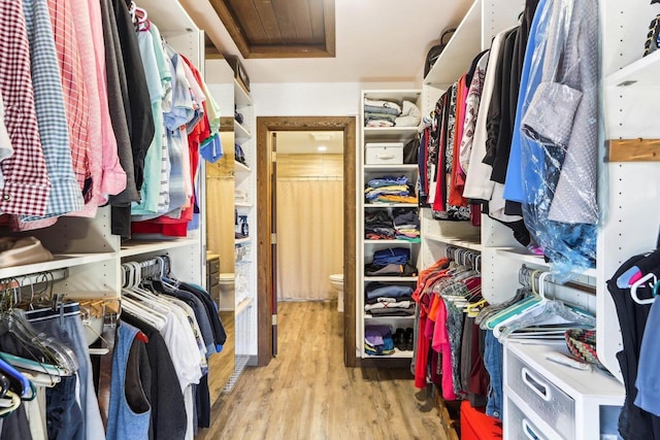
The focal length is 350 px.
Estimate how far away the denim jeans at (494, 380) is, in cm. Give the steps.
Edge pixels: (492, 330), (491, 416)
True size ≈ 33.0 cm
Apparent size = √((492 - 491)² + (416 - 330)²) = 86 px
Distance from the camera = focal length · true size / apparent size = 350 · 33.0 / 86 = 134.3 cm
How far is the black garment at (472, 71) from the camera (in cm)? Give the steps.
Edge pixels: (487, 49), (466, 87)
True size ≈ 17.2 cm
Apparent size = √((487 - 466)² + (87 - 49)²) = 43 px
Distance from the camera = focal length · true size / apparent size = 350 · 17.2 / 43 = 140.0 cm
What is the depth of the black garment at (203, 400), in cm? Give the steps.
Edge pixels: (203, 375), (207, 428)
True size ≈ 23.7 cm
Apparent size = √((207 - 203)² + (428 - 375)²) = 53 px
Distance from the camera = focal length · true size / apparent size = 350 · 23.7 / 53 = 156.5 cm
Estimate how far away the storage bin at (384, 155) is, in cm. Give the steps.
Edge pixels: (364, 154), (403, 153)
True size ≈ 29.7 cm
Apparent size = √((403 - 364)² + (154 - 153)²) = 39 px
Distance from the camera = focal length · true size / apparent size = 350 · 29.7 / 39 = 266.5 cm
